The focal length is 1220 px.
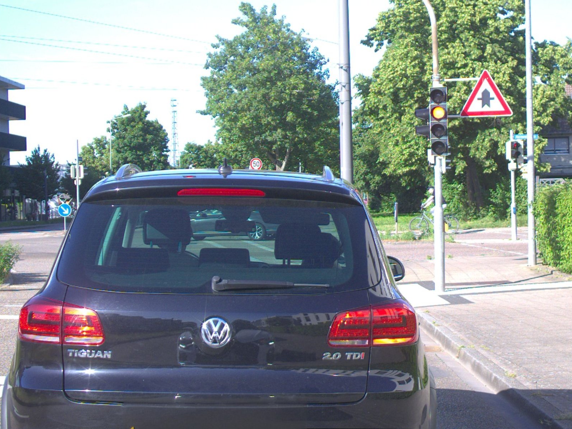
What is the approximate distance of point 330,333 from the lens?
4.61 m

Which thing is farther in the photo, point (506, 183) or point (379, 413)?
point (506, 183)

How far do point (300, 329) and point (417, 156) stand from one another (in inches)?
1757

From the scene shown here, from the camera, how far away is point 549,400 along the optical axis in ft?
28.9

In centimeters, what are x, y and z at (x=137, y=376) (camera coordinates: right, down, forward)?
(-57, 62, 472)

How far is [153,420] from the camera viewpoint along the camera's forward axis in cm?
438

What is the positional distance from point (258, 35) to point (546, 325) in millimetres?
56649

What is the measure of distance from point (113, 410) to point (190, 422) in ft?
0.97

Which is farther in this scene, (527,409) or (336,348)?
(527,409)

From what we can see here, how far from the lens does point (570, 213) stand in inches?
832

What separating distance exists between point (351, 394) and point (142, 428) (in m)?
0.81

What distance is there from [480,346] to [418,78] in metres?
37.4

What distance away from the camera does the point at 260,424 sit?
189 inches

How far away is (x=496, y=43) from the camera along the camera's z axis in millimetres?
50525

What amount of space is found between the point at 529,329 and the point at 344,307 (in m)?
9.05

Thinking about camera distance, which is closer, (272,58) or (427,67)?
(427,67)

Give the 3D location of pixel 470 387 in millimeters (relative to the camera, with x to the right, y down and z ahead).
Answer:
(1559, 1453, 10348)

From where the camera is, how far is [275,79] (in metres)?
66.0

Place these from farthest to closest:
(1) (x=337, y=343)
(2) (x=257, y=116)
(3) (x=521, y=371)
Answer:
(2) (x=257, y=116)
(3) (x=521, y=371)
(1) (x=337, y=343)

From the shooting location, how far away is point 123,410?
459 cm

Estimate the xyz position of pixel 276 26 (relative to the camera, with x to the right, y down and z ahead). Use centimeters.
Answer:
(-50, -1042, 6852)

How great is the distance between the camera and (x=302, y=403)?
4.54 meters

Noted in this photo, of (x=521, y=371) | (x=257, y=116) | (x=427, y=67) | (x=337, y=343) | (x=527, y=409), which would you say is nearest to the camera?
(x=337, y=343)
